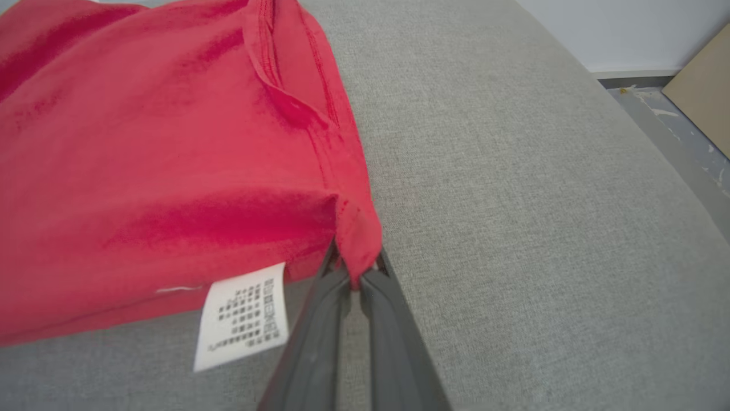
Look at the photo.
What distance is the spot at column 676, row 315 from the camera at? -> about 15.3 centimeters
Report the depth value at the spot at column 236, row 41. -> about 21.3 centimeters
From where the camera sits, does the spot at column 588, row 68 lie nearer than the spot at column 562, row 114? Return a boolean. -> false
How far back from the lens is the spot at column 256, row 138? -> about 17.0 centimeters
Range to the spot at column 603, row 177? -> about 19.1 centimeters
